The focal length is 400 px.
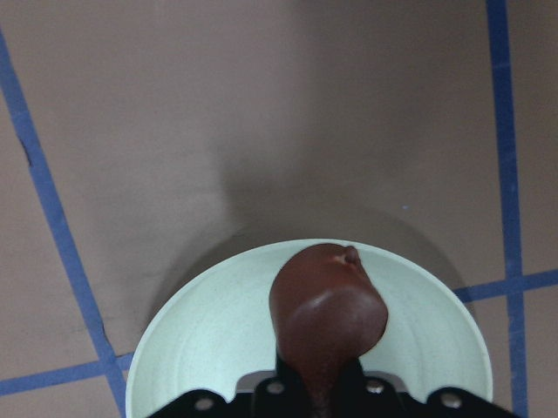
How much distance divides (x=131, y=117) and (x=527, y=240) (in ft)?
0.74

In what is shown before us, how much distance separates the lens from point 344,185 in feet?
0.71

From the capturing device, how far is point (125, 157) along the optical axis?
0.21 meters

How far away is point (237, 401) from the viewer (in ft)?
0.38

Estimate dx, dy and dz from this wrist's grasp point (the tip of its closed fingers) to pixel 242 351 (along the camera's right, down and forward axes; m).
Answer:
(-0.035, 0.024, 0.073)

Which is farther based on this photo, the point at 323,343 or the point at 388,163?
the point at 388,163

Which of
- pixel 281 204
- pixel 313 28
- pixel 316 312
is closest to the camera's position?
pixel 316 312

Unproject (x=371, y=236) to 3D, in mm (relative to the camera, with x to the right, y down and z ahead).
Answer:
(49, 16, 222)

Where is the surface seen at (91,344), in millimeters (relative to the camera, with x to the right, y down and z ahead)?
(-111, 79, 234)

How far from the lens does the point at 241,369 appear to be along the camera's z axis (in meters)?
0.24

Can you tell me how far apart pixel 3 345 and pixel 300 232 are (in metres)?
0.18

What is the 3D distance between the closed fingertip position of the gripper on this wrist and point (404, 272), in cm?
7.3

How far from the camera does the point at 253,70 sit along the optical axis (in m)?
0.20

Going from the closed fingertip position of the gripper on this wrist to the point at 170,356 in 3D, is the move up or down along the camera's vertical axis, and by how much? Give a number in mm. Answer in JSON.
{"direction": "down", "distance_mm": 25}

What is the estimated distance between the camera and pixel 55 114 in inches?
7.95

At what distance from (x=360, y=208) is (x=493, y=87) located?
0.299ft

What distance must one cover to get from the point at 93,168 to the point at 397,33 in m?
0.17

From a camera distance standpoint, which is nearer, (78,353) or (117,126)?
(117,126)

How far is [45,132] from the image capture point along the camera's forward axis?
0.20 metres

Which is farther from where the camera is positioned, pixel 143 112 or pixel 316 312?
pixel 143 112

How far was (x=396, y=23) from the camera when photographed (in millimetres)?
196

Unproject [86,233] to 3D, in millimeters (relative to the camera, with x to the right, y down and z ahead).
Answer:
(-106, 14, 218)

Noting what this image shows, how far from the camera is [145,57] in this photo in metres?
0.20

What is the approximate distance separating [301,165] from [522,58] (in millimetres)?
123

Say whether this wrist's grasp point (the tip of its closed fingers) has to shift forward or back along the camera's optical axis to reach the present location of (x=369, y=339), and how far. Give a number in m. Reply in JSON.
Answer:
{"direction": "back", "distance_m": 0.033}

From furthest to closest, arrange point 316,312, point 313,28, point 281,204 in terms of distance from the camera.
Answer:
point 281,204
point 313,28
point 316,312

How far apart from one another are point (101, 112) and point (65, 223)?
63 mm
